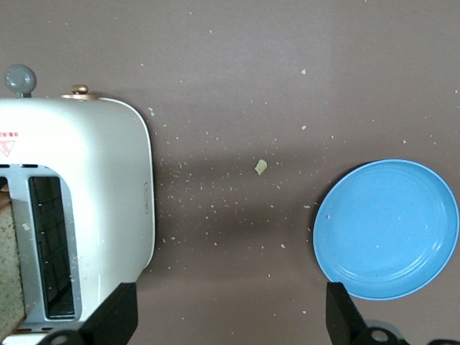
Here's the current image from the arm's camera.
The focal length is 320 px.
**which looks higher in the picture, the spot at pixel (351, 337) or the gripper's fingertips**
the gripper's fingertips

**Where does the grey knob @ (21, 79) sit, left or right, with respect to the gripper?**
left

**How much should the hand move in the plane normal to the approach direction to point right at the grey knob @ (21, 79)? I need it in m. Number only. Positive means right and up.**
[-0.177, 0.125]

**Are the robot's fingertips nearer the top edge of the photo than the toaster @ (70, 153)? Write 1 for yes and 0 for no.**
0

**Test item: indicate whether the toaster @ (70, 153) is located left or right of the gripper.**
left

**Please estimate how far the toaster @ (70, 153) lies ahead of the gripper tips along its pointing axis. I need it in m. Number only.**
0.092

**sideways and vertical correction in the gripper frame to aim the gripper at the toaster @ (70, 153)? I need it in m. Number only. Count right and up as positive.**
[-0.133, 0.065]

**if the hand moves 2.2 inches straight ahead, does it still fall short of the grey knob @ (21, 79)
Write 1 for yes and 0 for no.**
1

